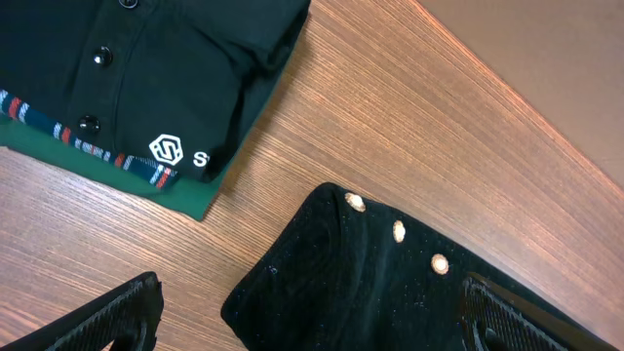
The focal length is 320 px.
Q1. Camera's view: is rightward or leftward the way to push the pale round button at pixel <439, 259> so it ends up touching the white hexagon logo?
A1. leftward

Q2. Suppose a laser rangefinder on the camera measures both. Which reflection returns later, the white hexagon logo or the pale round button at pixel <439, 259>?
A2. the pale round button

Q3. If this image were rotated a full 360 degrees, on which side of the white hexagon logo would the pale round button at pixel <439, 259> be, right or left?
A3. right

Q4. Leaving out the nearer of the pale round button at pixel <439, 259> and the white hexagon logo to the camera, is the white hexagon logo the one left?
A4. no

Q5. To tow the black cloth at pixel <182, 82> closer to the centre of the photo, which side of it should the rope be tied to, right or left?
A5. right

